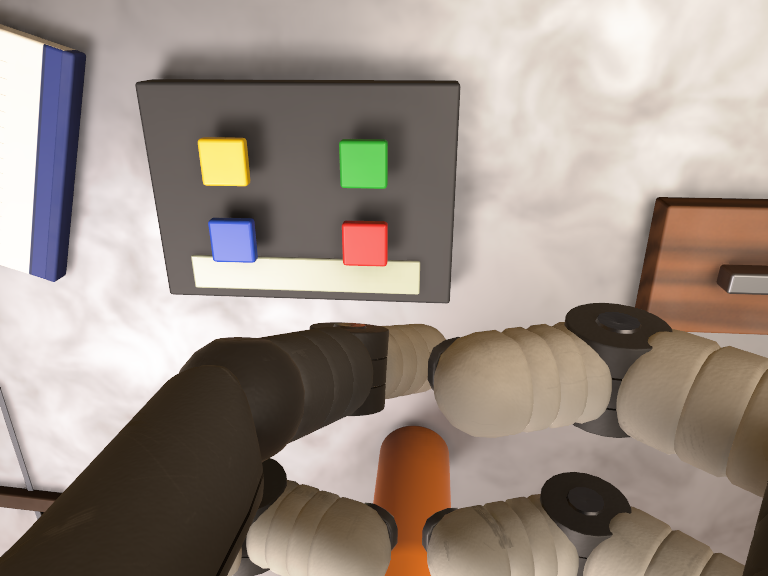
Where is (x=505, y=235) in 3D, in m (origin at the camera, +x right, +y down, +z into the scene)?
(0.076, -0.033, 0.361)

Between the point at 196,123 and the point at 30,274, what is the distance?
0.167 m

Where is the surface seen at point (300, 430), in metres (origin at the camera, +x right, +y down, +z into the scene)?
(-0.013, 0.022, 0.089)

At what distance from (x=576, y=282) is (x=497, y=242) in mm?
58

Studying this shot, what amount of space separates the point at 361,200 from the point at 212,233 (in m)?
0.089

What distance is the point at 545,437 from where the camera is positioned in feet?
1.379

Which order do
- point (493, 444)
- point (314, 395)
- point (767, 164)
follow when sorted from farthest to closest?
point (493, 444) → point (767, 164) → point (314, 395)

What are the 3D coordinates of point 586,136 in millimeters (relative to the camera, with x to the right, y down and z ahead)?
(117, -88, 333)

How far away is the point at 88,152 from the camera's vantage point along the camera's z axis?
36.1 cm

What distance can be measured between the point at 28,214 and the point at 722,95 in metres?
0.421

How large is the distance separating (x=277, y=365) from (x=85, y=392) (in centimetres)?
42.0

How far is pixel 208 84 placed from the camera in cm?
31.5

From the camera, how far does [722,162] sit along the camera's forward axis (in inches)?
13.09

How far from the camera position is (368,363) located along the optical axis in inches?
4.18

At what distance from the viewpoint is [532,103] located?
32.8 centimetres

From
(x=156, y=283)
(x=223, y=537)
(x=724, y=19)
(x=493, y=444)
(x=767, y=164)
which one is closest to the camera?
(x=223, y=537)

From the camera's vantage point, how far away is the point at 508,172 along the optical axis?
1.131 feet

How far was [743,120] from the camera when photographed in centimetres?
32.3

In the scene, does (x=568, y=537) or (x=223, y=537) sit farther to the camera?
(x=568, y=537)

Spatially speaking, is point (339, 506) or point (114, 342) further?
point (114, 342)

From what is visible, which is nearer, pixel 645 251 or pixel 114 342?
pixel 645 251

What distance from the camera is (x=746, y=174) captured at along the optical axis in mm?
334

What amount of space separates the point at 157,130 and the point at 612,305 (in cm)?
30.0
